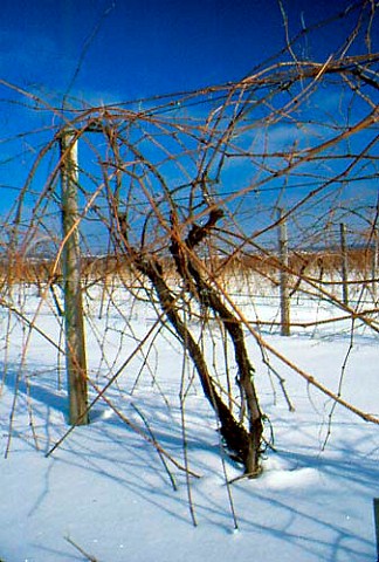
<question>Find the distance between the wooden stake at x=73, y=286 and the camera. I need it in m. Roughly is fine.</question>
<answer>Its depth is about 4.6 m.</answer>
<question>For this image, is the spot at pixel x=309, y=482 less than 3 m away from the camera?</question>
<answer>no</answer>
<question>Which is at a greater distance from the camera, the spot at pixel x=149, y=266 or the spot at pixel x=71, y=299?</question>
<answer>The spot at pixel x=71, y=299, I'd say.</answer>
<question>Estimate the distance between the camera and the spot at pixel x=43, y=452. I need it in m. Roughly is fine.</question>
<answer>It's about 4.2 m away.</answer>
